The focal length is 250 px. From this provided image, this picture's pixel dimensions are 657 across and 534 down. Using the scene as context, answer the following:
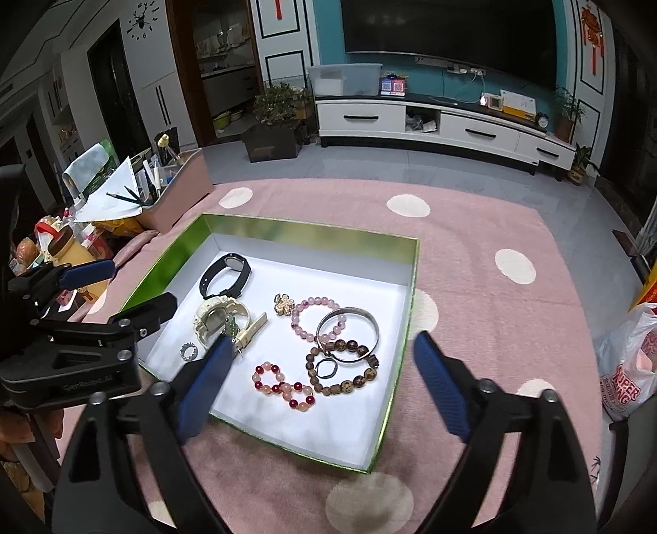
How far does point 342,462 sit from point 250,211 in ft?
1.315

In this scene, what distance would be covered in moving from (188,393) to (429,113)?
191.6 centimetres

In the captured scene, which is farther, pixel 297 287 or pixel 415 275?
pixel 297 287

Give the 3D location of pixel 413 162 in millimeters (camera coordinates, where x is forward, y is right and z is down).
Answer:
(1473, 574, -674)

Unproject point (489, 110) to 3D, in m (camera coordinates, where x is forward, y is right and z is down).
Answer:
(1.252, 1.165, -1.111)

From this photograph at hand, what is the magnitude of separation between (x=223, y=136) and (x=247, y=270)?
2814 mm

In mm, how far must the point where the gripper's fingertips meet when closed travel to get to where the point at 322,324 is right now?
126

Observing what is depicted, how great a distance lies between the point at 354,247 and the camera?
26.7 cm

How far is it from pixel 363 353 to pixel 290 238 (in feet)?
0.497

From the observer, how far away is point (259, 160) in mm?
1697

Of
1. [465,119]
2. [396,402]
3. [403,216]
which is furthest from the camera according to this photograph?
[465,119]

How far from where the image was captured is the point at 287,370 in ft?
0.755

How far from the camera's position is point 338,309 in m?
0.261

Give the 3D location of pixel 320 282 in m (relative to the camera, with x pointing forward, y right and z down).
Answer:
(0.302, -0.005, 0.019)

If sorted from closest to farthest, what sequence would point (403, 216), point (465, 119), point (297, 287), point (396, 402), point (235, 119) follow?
point (396, 402) → point (297, 287) → point (403, 216) → point (465, 119) → point (235, 119)

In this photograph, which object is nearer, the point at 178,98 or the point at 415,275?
the point at 415,275

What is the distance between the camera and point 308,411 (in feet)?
0.655

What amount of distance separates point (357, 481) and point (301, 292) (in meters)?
0.212

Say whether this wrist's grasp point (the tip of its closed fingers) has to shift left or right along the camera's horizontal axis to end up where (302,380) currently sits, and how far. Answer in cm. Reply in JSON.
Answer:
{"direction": "left", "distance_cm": 2.3}

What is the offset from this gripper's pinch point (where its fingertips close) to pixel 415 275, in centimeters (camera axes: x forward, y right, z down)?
(7.4, 7.5, -2.9)

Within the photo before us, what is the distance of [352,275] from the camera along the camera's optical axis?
301 mm

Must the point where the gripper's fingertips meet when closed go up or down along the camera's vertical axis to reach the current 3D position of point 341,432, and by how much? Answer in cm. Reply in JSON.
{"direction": "down", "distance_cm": 10.6}

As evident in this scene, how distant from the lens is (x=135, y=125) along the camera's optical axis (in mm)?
2193

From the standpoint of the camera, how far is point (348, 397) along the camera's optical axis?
0.206 metres

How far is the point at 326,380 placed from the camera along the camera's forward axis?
0.720ft

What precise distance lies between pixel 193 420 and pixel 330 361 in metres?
0.182

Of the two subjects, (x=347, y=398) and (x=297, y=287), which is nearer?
(x=347, y=398)
